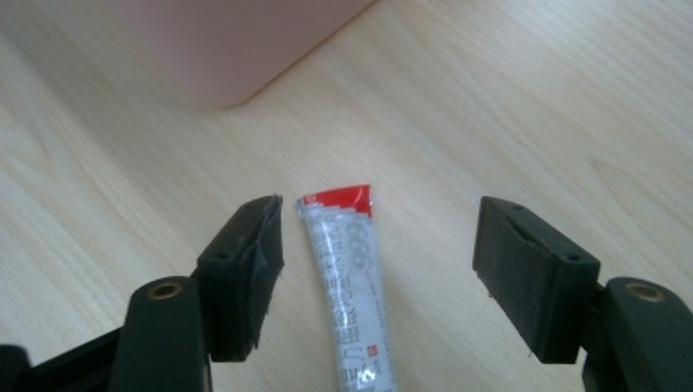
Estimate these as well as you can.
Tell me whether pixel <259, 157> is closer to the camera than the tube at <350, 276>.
no

